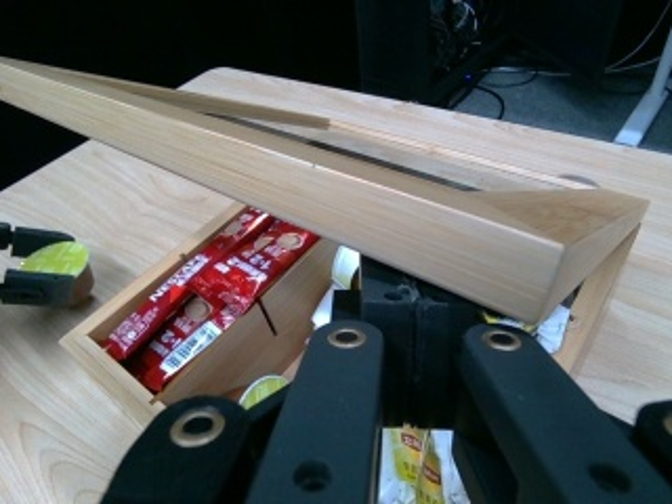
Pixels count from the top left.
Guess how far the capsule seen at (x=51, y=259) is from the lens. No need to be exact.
It's roughly 14 in from the lens.
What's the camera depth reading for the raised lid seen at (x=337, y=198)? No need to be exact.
Around 4 in.
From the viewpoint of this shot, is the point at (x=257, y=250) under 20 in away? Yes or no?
Yes
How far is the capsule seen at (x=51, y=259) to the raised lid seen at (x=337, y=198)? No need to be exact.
They're about 13 in apart.
